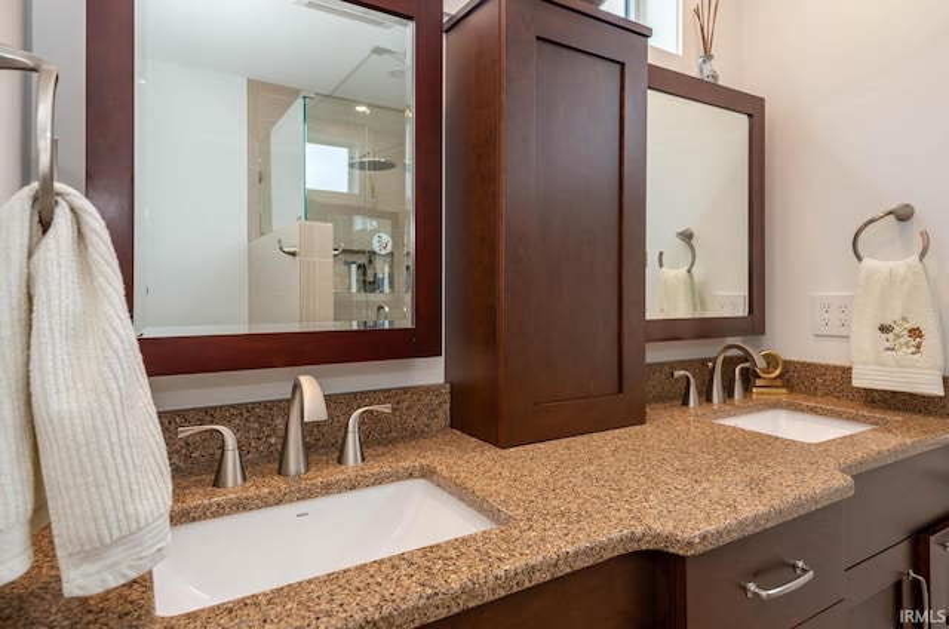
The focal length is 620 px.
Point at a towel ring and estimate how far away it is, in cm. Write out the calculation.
Position in the image: (900, 217)
Edge pixels: (854, 233), (927, 232)
Apparent size = √((927 - 854)² + (233 - 232)²) = 73 px
Actual size ≈ 17.7 cm
Depth = focal length · actual size / apparent size = 620 · 17.7 / 73 = 150.3 cm
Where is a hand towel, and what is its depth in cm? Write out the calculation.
Position in the image: (896, 330)
Edge pixels: (885, 261), (905, 390)
Apparent size = √((905 - 885)² + (390 - 261)²) = 131 px
Actual size ≈ 31.0 cm
Depth = focal length · actual size / apparent size = 620 · 31.0 / 131 = 146.7 cm
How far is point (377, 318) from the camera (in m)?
1.241
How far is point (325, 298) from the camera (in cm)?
120.2
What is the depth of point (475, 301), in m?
1.229
